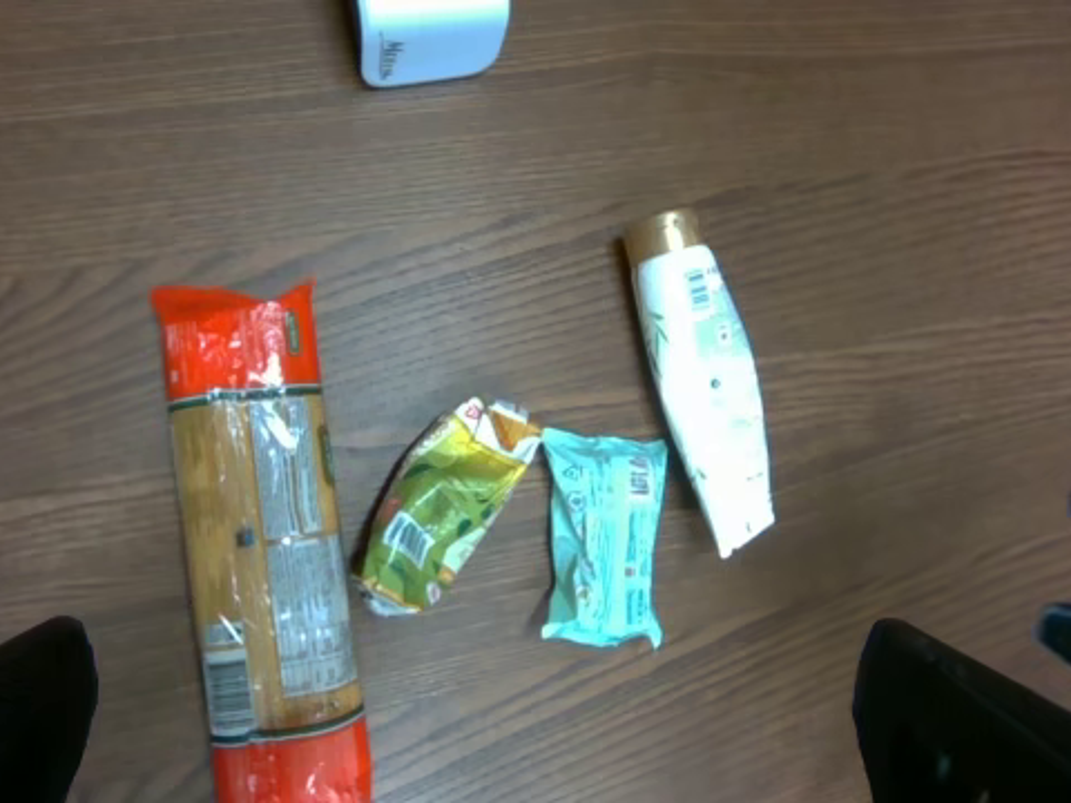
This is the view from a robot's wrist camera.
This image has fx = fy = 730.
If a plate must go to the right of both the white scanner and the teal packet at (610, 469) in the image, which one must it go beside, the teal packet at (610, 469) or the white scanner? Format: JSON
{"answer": "the teal packet"}
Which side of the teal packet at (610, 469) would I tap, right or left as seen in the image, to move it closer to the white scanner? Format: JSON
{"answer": "right"}
